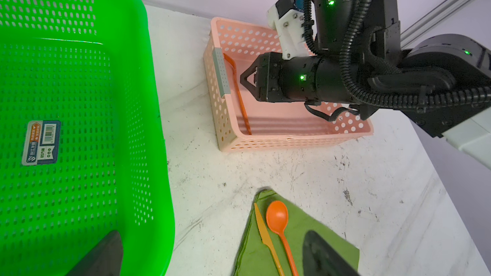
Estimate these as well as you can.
Tell me the distance from the viewpoint to the pink basket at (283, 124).
[A] 94 cm [B] 44 cm
Answer:
[B]
What is the forward (approach-axis) distance from the jaw tips to the spoon?
[A] 40 cm [B] 9 cm [C] 18 cm
Answer:
[C]
In the tool frame, what's the up-or-down component of the offset to the bright green perforated tray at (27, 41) from the tool axis?
[A] 4 cm down [B] 4 cm up
Answer:
[B]
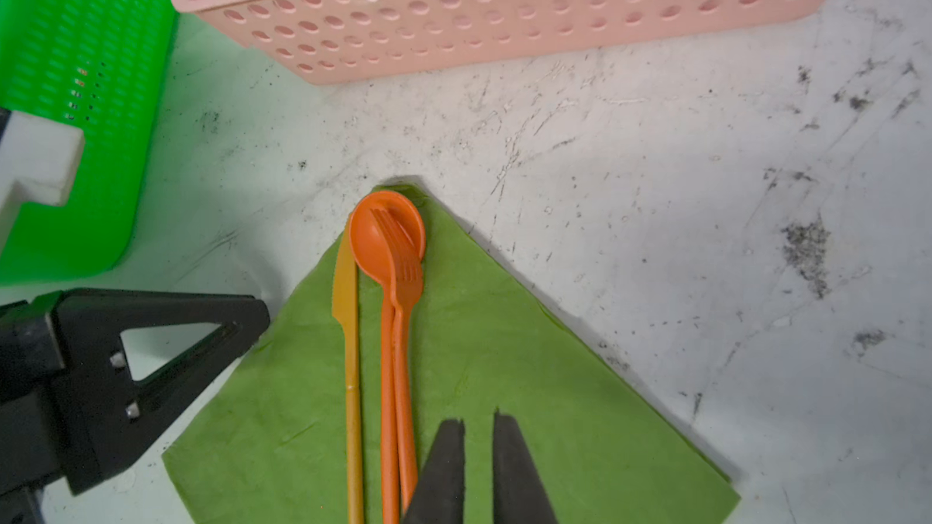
Tell me the distance from the viewpoint to the orange spoon at (368, 244).
[A] 12 cm [B] 20 cm
Answer:
[B]
What is the forward (approach-axis) distance from the jaw tips to the fork?
[A] 20 cm [B] 9 cm
Answer:
[B]
